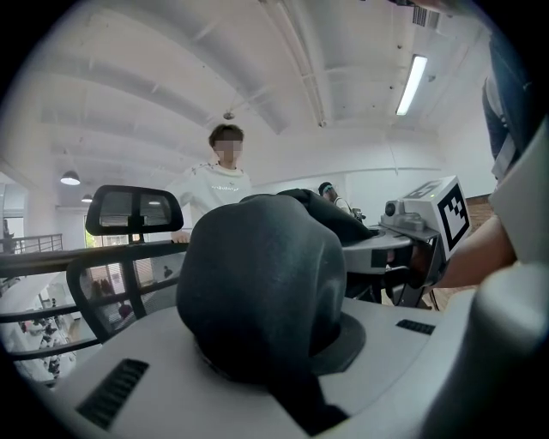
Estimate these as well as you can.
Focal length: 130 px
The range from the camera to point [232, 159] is 0.8 m.
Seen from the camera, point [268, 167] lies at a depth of 3.4 m.
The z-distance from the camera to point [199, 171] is 0.7 m.
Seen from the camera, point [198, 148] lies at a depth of 3.4 m.
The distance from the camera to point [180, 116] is 2.2 m.
